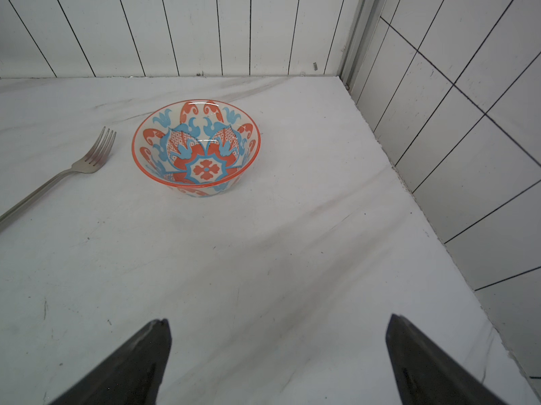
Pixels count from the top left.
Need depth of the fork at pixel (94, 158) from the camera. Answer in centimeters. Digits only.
26.9
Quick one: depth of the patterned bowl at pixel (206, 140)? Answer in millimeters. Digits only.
284
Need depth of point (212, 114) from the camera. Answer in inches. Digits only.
10.6
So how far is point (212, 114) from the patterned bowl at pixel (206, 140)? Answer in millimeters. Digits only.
31
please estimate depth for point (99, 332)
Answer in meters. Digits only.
0.181
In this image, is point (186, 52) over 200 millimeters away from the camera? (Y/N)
Y.
